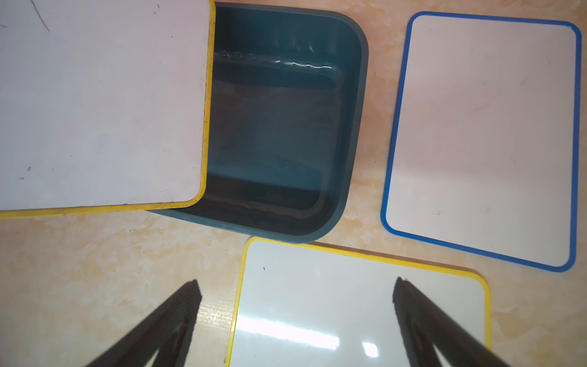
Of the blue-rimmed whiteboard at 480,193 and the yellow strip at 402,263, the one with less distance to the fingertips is the yellow strip.
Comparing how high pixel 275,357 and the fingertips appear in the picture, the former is lower.
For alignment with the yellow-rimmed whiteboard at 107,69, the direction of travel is left.
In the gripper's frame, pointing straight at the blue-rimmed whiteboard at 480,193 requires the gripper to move down.
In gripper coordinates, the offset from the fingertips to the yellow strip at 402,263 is 136 mm right, 113 mm down and 125 mm forward.
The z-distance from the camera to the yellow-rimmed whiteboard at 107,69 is 160 mm.
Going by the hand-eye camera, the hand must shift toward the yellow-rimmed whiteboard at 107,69 up.
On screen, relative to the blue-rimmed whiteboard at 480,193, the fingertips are lower.
